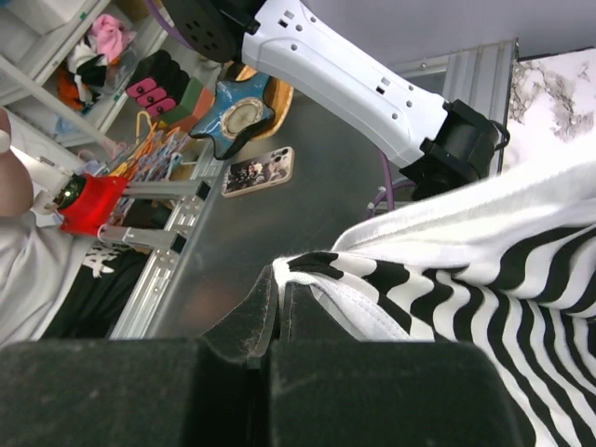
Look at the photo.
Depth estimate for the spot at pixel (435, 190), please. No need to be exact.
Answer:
15 inches.
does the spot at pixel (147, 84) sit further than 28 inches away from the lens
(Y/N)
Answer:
Y.
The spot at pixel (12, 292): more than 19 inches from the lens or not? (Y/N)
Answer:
Y.
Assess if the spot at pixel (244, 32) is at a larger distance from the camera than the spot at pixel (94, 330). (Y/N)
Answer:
N.
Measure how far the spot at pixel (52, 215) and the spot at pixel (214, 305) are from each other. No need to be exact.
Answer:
It's about 24 inches.
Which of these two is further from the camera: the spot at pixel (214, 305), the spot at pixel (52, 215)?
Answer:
That would be the spot at pixel (52, 215).
